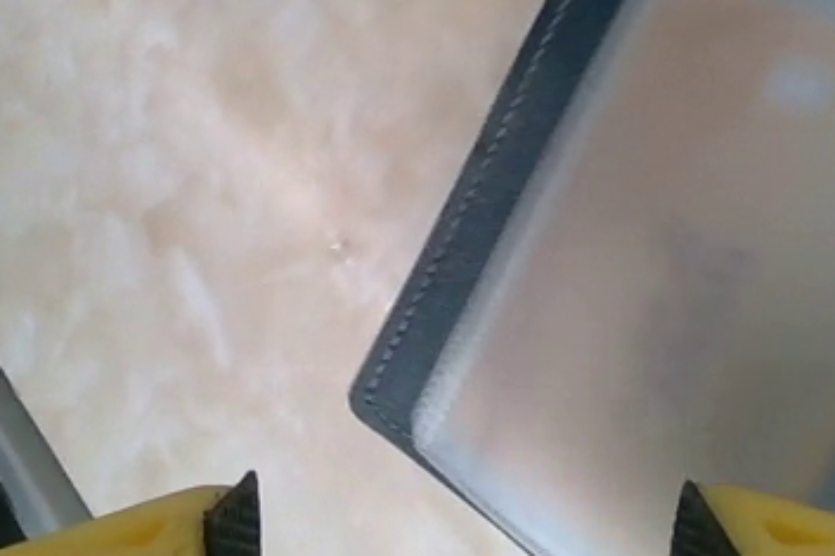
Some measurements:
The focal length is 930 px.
To line up with the credit card @ 755,195, the gripper must shift right.
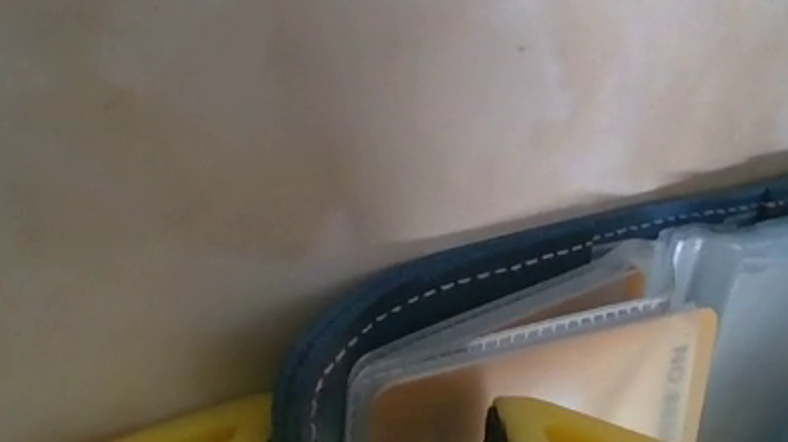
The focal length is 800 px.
To line up with the card holder @ 562,253, the gripper must shift right.
